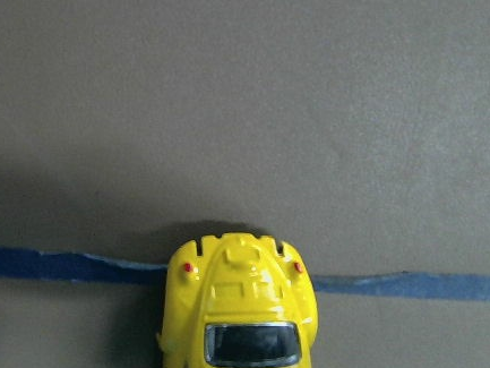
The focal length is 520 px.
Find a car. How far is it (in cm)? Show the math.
Location: (237, 339)
Opposite edges: (164, 315), (317, 315)
Apparent span = 317 - 164 = 153 px
Physical span: about 4.3 cm
Depth = focal length * physical span / apparent span = 520 * 4.3 / 153 = 14.6 cm
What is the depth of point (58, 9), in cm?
15.0
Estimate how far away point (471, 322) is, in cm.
18.6
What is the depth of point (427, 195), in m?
0.174
